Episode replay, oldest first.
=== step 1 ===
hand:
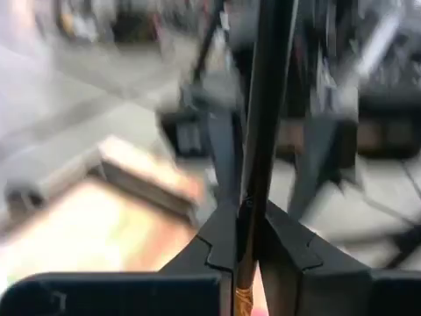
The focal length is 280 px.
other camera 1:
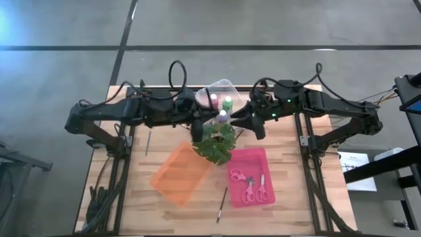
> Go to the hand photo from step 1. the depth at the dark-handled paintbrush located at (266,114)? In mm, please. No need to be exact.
75 mm
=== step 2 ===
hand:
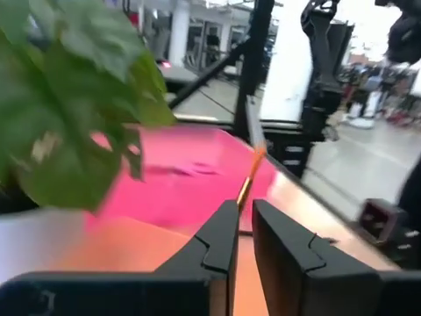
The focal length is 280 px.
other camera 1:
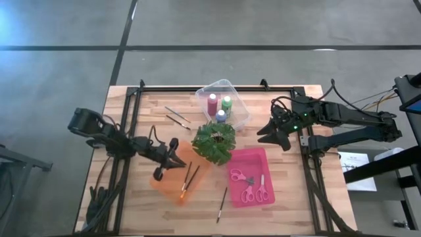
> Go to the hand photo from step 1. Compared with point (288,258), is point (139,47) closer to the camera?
No
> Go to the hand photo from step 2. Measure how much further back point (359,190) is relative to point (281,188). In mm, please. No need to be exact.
2063 mm
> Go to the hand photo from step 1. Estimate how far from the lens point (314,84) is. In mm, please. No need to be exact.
202 mm
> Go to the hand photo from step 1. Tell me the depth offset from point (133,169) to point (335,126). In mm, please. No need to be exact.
-611 mm
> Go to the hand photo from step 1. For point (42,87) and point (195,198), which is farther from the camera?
Point (42,87)
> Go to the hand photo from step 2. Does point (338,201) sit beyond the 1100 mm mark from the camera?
Yes
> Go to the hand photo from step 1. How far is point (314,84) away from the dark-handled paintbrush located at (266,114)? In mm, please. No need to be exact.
147 mm
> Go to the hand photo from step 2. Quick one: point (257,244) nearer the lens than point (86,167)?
Yes
